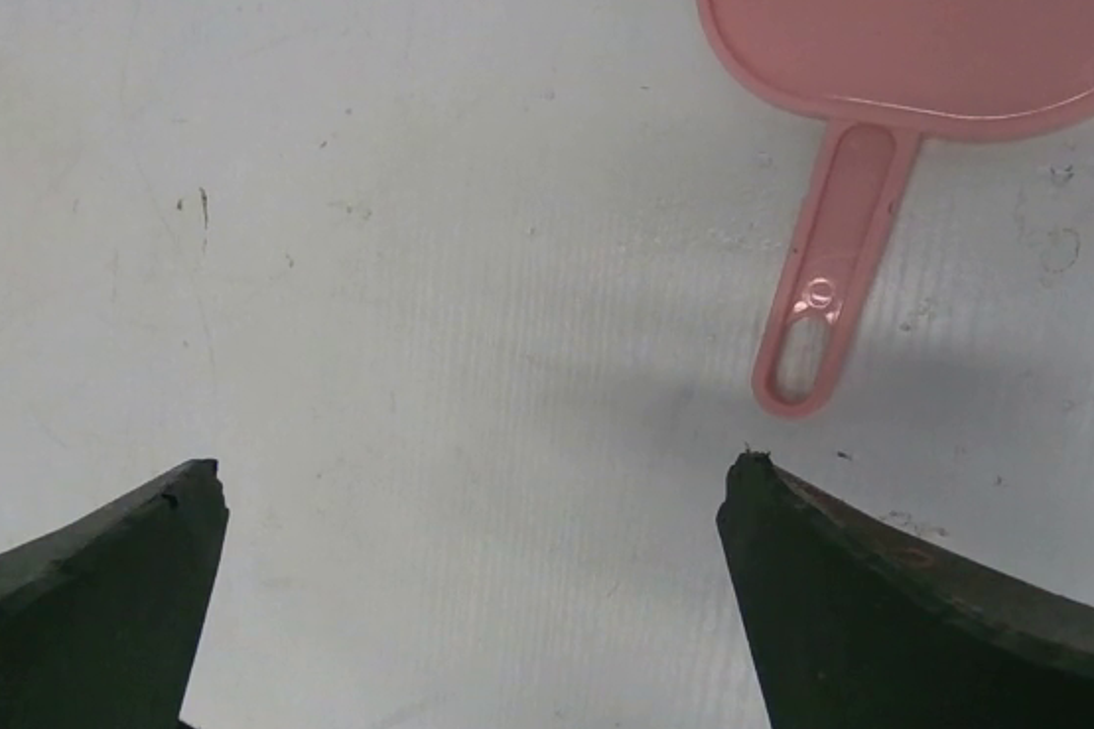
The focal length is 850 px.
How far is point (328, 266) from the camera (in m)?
0.326
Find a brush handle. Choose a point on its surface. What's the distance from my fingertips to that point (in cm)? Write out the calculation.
Where the fingertips would meet: at (472, 478), depth ≈ 14.9 cm
Brush handle: at (864, 162), depth ≈ 22.2 cm
Forward = object depth - fingertip depth = 22.2 - 14.9 = 7.3 cm
Right of the fingertips ≈ 10.2 cm
Down from the fingertips ≈ -7.4 cm
Distance = √(forward² + right² + down²) = √(7.3² + 10.2² + (-7.4)²) = 14.6 cm
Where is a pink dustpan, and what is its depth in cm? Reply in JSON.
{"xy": [923, 14], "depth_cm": 21.2}
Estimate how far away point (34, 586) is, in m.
0.089
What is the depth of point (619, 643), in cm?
26.9
